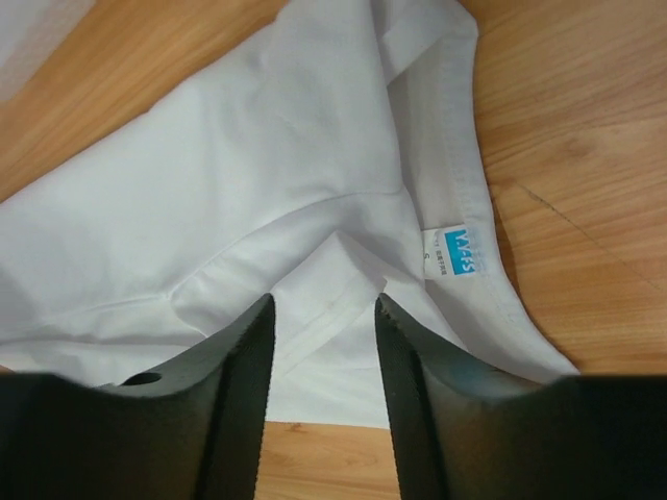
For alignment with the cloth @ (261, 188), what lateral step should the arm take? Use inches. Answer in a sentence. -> Seen from the wrist camera, the cloth @ (261, 188) is offset from the fingertips by 1.3 inches left.
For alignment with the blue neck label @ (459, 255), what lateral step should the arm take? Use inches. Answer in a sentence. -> Seen from the wrist camera, the blue neck label @ (459, 255) is offset from the fingertips by 2.5 inches right.
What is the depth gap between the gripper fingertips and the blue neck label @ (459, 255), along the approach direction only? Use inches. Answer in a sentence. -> To be level with the blue neck label @ (459, 255), the gripper must still advance 1.6 inches.
